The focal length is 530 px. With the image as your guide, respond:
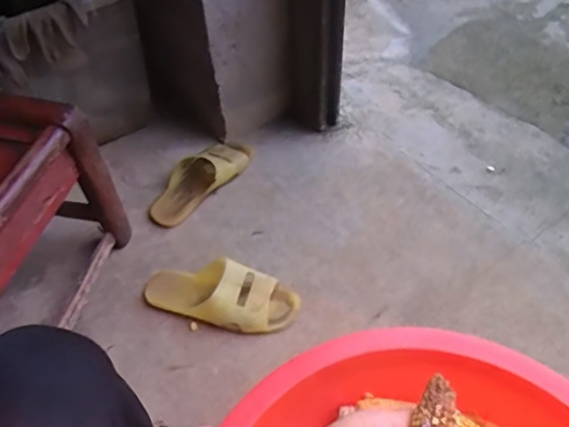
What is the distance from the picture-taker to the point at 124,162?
1.054 metres

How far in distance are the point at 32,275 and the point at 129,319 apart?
187mm

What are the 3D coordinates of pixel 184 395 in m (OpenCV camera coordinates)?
(-0.146, 0.267, 0.777)

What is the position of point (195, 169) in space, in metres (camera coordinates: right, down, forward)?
(-0.171, -0.085, 1.017)

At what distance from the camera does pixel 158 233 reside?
37.40 inches

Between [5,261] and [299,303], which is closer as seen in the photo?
[5,261]

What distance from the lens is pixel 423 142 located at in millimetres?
1101

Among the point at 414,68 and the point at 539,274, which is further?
the point at 414,68

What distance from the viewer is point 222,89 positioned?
0.981 m

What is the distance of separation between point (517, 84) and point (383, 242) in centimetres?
63.5

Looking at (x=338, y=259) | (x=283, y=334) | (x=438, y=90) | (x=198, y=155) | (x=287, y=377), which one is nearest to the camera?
(x=287, y=377)

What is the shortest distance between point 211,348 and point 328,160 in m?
0.453

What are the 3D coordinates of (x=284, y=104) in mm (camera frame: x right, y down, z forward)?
(1, -220, 1078)

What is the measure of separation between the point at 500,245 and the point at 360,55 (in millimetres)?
639

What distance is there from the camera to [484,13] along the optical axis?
1.495 meters

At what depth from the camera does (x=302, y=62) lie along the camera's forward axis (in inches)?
39.62

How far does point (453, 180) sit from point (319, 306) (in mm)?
386

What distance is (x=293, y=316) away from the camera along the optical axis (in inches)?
32.91

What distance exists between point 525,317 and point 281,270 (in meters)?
0.392

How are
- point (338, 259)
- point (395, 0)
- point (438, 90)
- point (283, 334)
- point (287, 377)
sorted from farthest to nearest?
point (395, 0) → point (438, 90) → point (338, 259) → point (283, 334) → point (287, 377)

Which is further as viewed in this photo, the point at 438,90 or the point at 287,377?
the point at 438,90

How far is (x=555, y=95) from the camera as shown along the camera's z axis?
126.3 centimetres

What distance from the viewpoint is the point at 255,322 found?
813 millimetres
